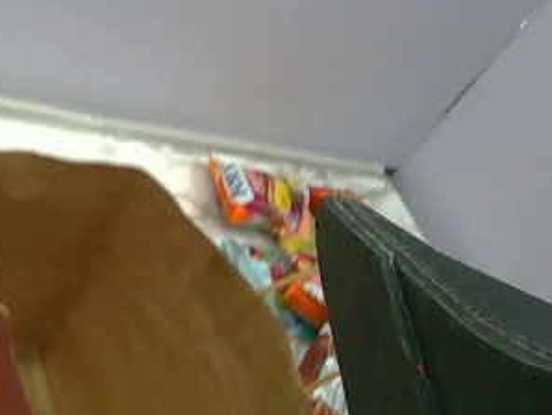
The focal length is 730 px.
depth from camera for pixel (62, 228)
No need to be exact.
I'd say 54 centimetres.
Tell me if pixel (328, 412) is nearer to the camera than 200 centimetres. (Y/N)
Y
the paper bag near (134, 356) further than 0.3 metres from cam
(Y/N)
Y
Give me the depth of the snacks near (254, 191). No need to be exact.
I'd say 94 centimetres.
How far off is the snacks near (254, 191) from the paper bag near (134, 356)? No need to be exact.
~40 centimetres
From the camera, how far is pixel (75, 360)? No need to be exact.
The depth is 63 centimetres.
